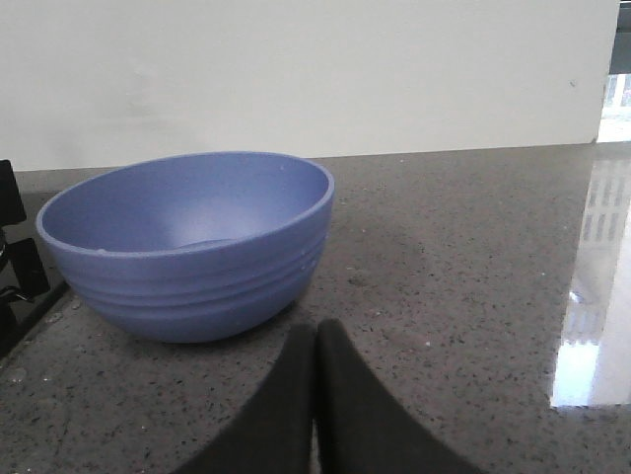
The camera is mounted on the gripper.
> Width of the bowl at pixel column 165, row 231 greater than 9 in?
No
